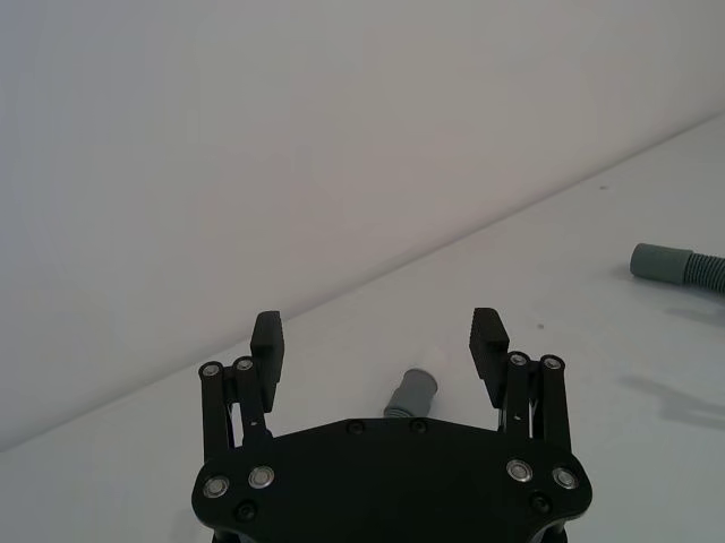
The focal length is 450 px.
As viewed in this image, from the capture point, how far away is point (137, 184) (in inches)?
12.14

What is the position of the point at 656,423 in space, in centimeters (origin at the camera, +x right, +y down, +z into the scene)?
(17.2, 8.8, 25.8)

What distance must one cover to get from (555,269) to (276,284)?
0.254 metres

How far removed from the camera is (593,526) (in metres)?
0.213

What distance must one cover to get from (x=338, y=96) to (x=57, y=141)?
0.664 ft

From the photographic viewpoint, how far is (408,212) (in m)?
0.460

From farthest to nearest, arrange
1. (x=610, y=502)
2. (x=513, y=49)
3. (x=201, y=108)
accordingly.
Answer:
(x=513, y=49) → (x=201, y=108) → (x=610, y=502)

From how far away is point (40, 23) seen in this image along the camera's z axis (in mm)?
249

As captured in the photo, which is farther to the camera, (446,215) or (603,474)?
(446,215)

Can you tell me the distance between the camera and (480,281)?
1.319 ft

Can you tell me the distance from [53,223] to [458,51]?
363mm

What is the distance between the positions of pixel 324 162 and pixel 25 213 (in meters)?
0.216

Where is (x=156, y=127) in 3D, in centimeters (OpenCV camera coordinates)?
(-13.7, -9.8, 29.8)

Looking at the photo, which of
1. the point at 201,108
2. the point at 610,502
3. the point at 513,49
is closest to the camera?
the point at 610,502

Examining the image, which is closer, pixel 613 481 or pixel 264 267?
pixel 613 481

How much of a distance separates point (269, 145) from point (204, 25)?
0.298 ft

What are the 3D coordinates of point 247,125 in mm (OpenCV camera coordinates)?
(-85, -111, 331)

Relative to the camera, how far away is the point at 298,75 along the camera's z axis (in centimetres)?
33.8

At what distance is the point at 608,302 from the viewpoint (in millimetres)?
357

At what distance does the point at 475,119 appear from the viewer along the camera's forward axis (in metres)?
0.458

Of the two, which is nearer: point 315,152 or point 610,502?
point 610,502

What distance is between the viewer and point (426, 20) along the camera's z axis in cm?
38.3

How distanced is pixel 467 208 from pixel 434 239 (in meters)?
0.053
